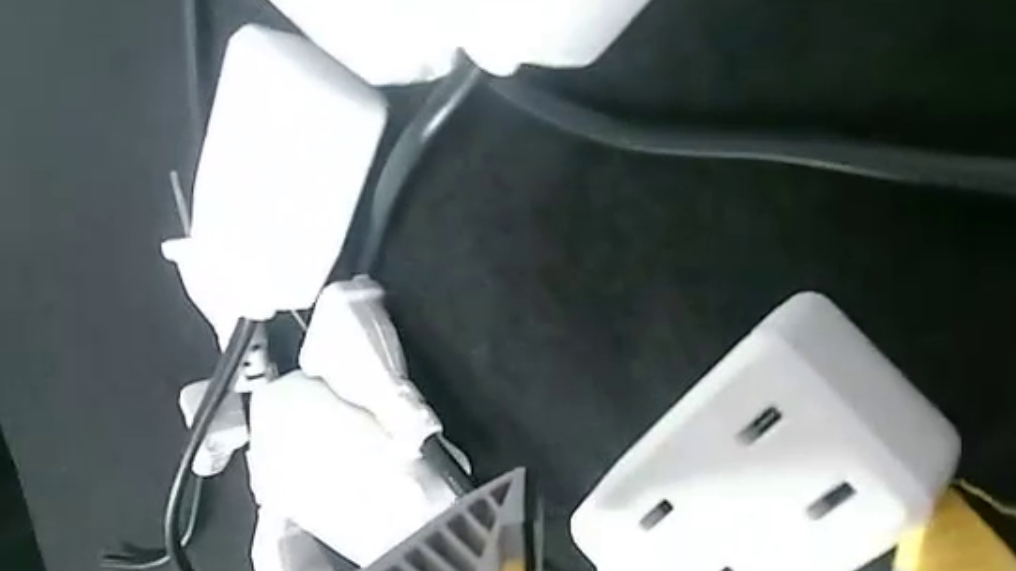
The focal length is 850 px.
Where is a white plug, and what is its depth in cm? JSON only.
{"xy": [352, 344], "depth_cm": 17.5}
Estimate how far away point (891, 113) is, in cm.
11.2
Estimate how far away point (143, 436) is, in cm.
30.5
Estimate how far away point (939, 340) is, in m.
0.114
